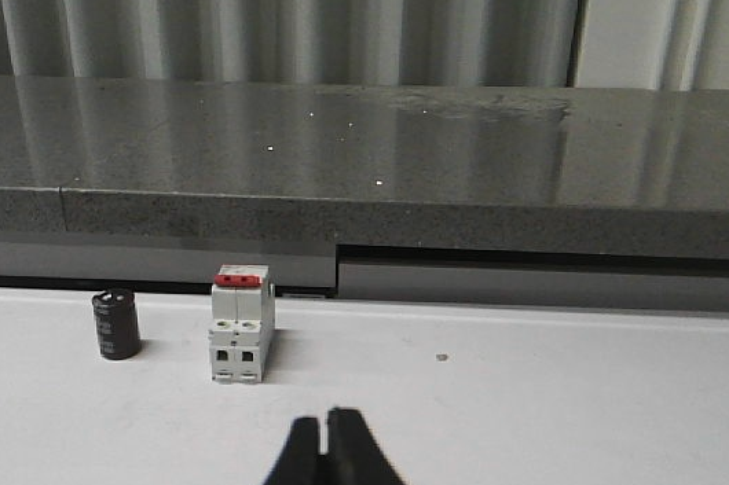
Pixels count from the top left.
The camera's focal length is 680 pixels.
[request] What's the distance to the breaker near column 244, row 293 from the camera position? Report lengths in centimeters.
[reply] About 46.4 cm.
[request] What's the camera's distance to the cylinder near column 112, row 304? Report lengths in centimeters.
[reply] About 48.9 cm.
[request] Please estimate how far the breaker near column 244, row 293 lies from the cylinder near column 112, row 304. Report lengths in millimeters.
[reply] About 101 mm.
